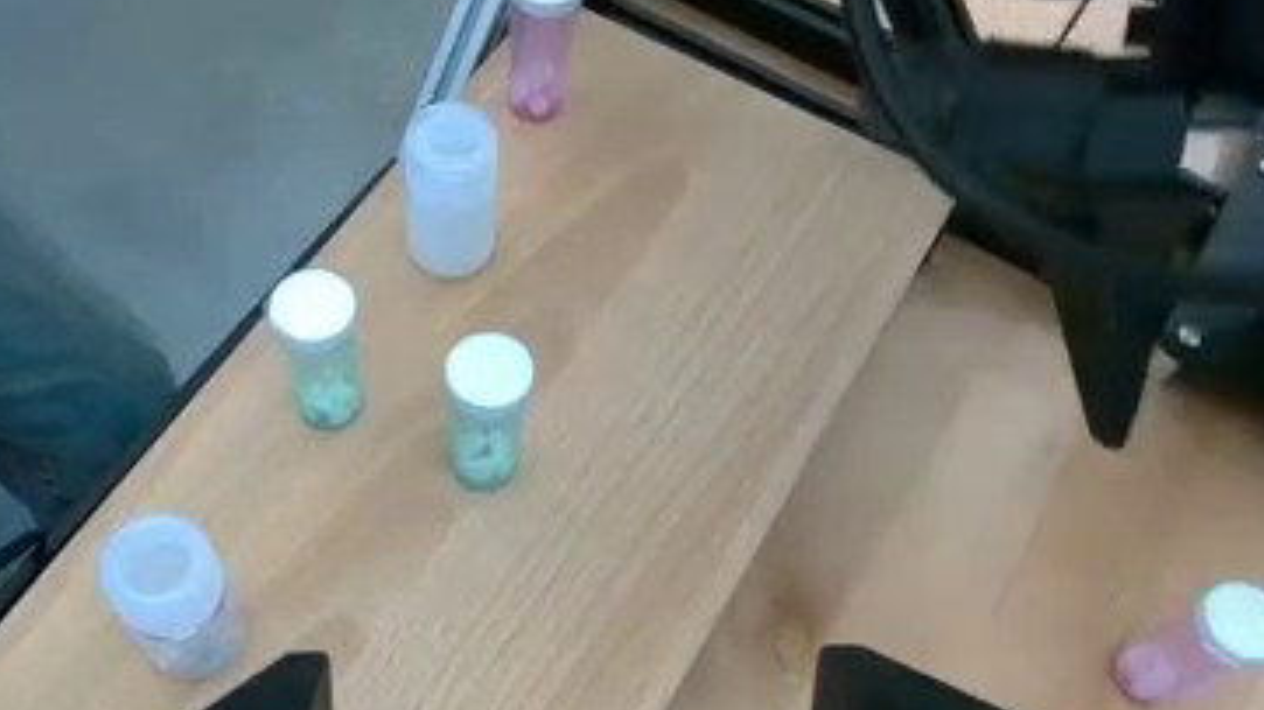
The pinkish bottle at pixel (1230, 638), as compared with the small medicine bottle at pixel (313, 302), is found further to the right in the image.
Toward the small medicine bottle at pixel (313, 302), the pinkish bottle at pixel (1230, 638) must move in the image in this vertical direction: up.
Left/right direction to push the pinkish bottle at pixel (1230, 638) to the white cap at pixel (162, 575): left.
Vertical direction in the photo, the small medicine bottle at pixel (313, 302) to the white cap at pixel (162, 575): down.
